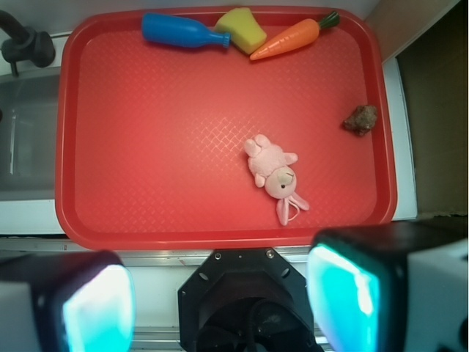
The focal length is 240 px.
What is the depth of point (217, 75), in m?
0.318
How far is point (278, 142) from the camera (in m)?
0.312
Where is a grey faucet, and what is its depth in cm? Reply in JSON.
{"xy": [22, 44], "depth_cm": 28.0}
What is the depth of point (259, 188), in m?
0.306
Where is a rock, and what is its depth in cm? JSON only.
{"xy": [362, 119], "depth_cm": 29.5}
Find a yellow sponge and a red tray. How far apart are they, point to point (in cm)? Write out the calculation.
Yellow sponge: pixel (239, 28), depth ≈ 29.7 cm
Red tray: pixel (146, 147), depth ≈ 30.8 cm
Difference across the image ≈ 19.1 cm
Depth difference = 30.8 - 29.7 = 1.1 cm
Distance = √(difference across the image² + depth difference²) = √(19.1² + 1.1²) = 19.1 cm
